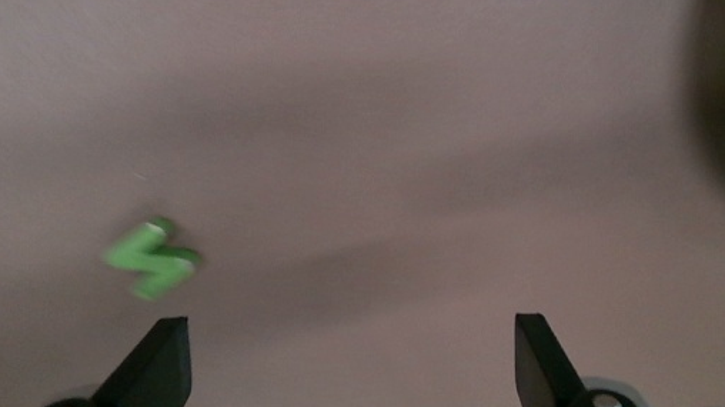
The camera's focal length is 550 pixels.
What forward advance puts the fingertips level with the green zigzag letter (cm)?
9.7

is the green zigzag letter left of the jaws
yes

